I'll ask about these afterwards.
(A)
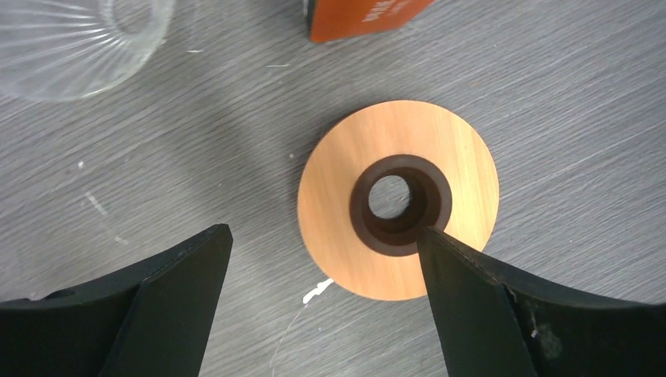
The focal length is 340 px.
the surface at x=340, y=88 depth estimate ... 21 centimeters
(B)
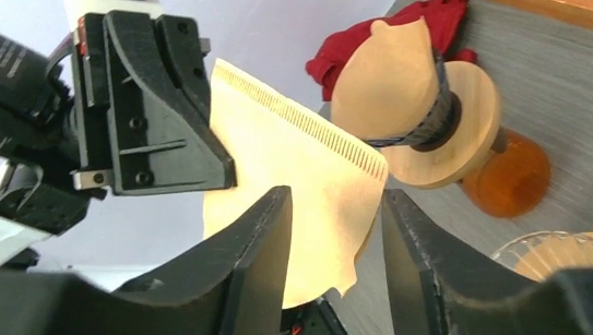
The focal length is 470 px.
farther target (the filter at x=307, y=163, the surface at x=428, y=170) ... the surface at x=428, y=170
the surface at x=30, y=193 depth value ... 36 centimeters
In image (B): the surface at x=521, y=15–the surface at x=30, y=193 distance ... 54 centimeters
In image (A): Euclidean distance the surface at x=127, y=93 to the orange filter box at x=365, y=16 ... 14 centimeters
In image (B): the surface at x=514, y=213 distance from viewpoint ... 45 centimeters
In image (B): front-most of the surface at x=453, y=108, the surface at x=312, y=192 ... the surface at x=312, y=192
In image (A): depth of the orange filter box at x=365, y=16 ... 14 centimeters
